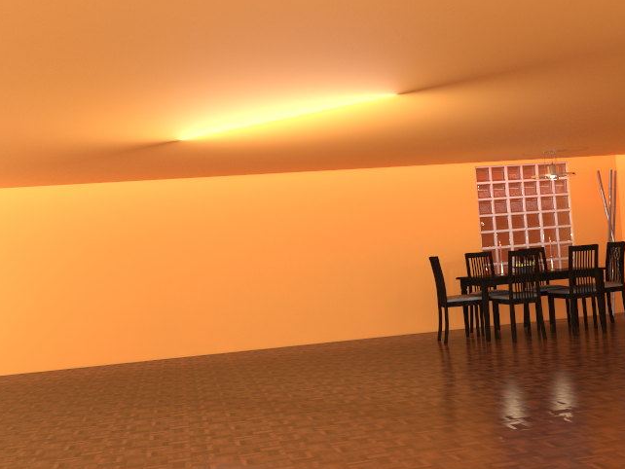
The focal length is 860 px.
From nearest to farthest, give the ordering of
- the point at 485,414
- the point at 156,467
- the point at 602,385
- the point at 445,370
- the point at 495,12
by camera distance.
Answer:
the point at 495,12
the point at 156,467
the point at 485,414
the point at 602,385
the point at 445,370

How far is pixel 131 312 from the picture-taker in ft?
28.1

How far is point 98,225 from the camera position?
28.0ft

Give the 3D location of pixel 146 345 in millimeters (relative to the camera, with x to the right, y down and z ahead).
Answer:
(-1605, 1083, 8565)

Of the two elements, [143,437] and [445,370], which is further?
[445,370]

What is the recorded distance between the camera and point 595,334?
7.51 m

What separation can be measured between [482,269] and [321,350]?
185cm

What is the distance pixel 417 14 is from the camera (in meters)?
3.06

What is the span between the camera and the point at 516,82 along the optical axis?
14.7 ft

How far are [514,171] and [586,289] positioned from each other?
2.03 m

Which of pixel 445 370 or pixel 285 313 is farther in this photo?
pixel 285 313

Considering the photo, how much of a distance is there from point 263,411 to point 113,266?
12.7 ft

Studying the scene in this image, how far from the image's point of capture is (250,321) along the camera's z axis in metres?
8.72

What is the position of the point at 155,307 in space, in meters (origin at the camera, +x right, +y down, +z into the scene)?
(-1.53, 0.72, 8.59)

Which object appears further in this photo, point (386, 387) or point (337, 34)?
point (386, 387)

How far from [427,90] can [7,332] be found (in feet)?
17.8

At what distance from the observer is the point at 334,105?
4.83m

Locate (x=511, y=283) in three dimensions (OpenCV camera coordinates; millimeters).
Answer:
(1745, 432, 7463)

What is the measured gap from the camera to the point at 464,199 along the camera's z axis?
9.11 metres

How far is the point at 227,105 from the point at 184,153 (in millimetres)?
1887

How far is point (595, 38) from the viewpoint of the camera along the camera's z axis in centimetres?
359

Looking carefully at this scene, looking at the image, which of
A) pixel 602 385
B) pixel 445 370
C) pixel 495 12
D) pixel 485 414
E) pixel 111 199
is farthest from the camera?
pixel 111 199

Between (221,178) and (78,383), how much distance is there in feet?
8.33
